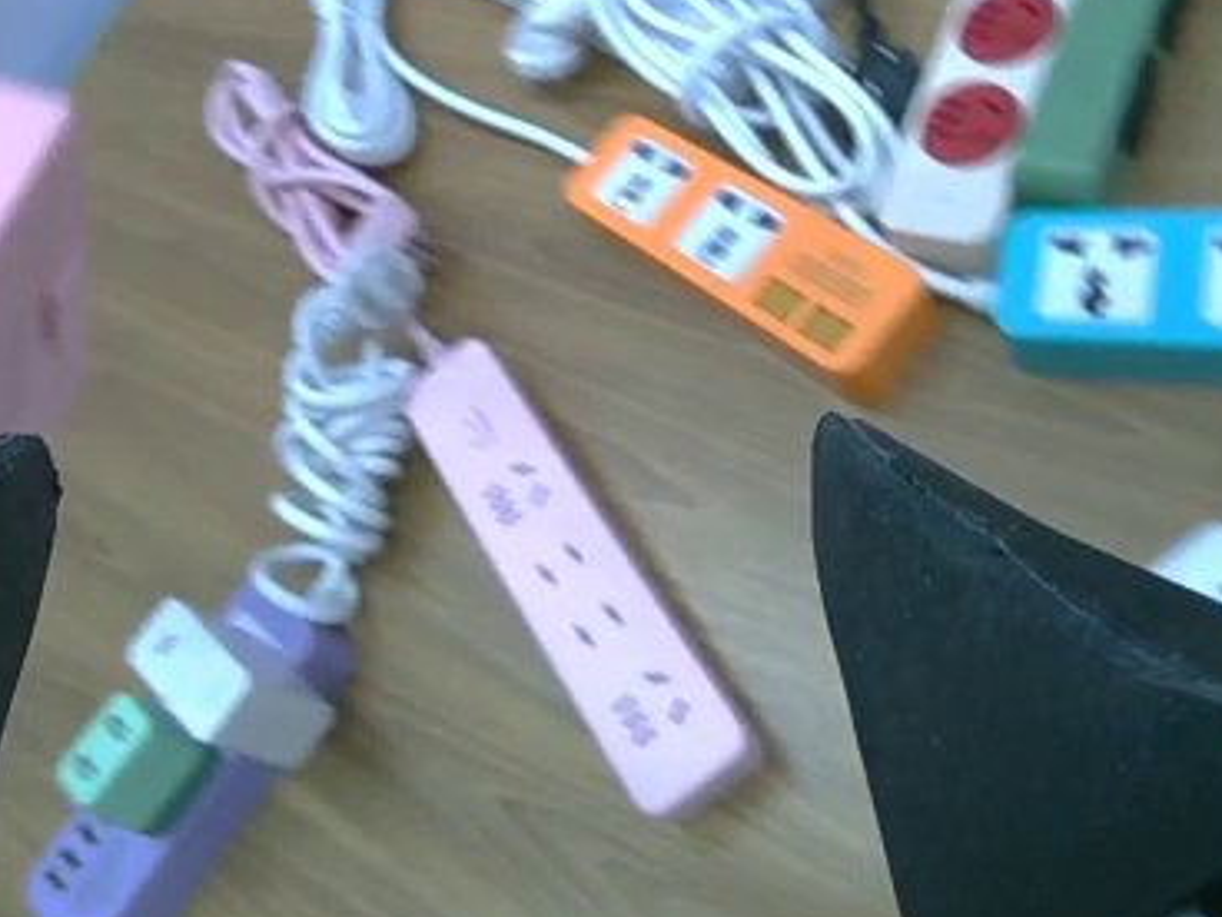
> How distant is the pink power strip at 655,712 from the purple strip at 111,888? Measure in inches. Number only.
9.2
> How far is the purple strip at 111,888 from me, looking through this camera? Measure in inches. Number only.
20.0
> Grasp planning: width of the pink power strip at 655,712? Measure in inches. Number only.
1.8
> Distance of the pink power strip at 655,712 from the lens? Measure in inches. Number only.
17.2
